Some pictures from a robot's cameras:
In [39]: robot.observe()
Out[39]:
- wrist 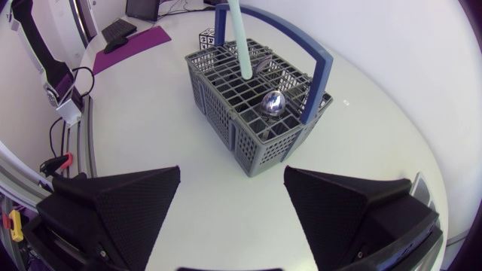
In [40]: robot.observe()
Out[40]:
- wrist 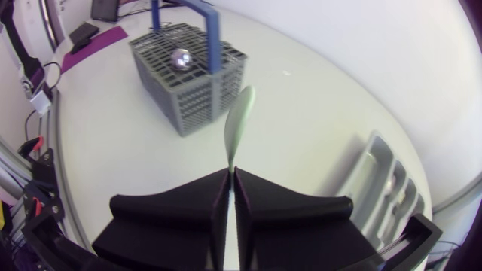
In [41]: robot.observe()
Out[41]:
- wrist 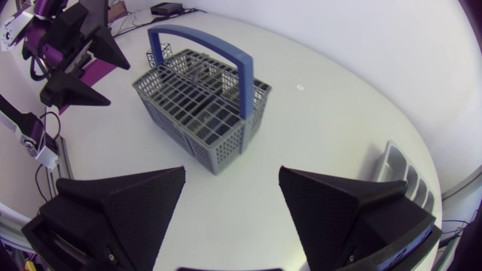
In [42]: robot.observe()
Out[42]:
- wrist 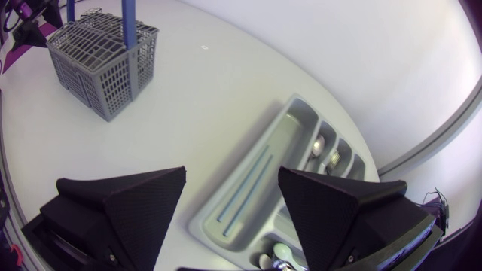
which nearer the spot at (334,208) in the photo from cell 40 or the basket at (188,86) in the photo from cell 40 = spot at (334,208) in the photo from cell 40
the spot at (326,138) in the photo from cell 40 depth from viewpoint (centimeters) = 33.9
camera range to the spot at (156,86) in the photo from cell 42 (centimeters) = 32.5
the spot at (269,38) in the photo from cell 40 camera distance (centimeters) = 59.9
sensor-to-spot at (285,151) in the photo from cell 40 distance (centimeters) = 31.0
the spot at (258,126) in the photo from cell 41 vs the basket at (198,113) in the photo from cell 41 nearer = basket at (198,113) in the photo from cell 41
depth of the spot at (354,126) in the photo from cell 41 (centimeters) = 37.5
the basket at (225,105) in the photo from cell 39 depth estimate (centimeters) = 20.9
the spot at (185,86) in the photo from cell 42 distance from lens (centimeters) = 35.1
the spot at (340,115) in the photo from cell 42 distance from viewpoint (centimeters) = 53.6
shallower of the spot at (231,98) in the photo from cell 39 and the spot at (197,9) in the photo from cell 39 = spot at (231,98) in the photo from cell 39
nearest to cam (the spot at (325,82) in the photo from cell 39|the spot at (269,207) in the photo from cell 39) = spot at (325,82) in the photo from cell 39
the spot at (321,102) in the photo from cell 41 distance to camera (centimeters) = 42.0
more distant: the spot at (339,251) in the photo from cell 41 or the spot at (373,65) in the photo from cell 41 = spot at (373,65) in the photo from cell 41
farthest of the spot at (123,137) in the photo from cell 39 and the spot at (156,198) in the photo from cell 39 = spot at (123,137) in the photo from cell 39
